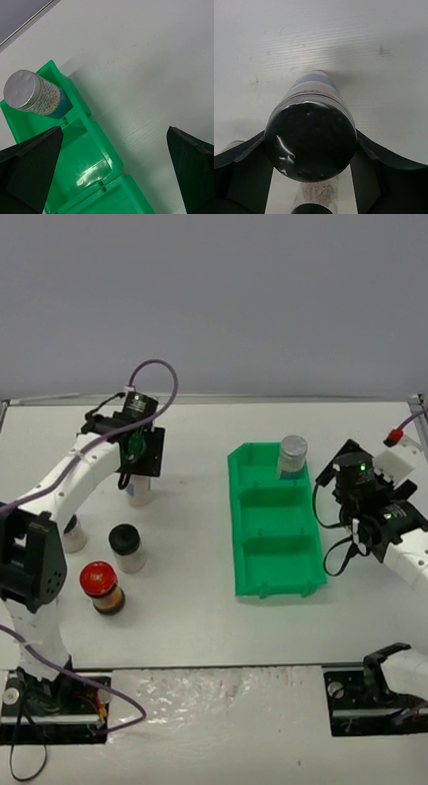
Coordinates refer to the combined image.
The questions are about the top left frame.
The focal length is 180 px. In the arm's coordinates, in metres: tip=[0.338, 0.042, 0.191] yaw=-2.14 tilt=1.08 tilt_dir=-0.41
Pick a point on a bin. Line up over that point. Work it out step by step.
Bin: at (84, 174)
Going straight down, the gripper lands at: (144, 137)
Gap right in the picture ≈ -0.120 m
Gap up in the picture ≈ -0.073 m
Picture right, in the arm's axes = (cos(yaw), sin(yaw)) = (cos(-2.14), sin(-2.14)) = (-0.539, -0.842)
Picture up, in the arm's axes = (-sin(yaw), cos(yaw)) = (0.842, -0.539)
Move = gap right * picture right + gap up * picture up = -0.120 * (-0.539, -0.842) + (-0.073) * (0.842, -0.539) = (0.003, 0.140) m
Goal = tip + move = (0.338, 0.042) + (0.003, 0.140) = (0.341, 0.182) m
Distance to move = sqrt(0.003^2 + 0.140^2) = 0.140 m
Lined up before the move (within 0.02 m)? 0.140 >= 0.02, so no
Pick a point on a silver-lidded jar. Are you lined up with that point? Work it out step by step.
Silver-lidded jar: at (32, 95)
Going straight down, the gripper lands at: (144, 137)
Gap right in the picture ≈ -0.128 m
Gap up in the picture ≈ 0.052 m
Picture right, in the arm's axes = (cos(yaw), sin(yaw)) = (cos(-2.14), sin(-2.14)) = (-0.539, -0.842)
Picture up, in the arm's axes = (-sin(yaw), cos(yaw)) = (0.842, -0.539)
Move = gap right * picture right + gap up * picture up = -0.128 * (-0.539, -0.842) + 0.052 * (0.842, -0.539) = (0.113, 0.080) m
Goal = tip + move = (0.338, 0.042) + (0.113, 0.080) = (0.451, 0.122) m
Distance to move = sqrt(0.113^2 + 0.080^2) = 0.138 m
Lined up (within 0.02 m)? 0.138 >= 0.02, so no
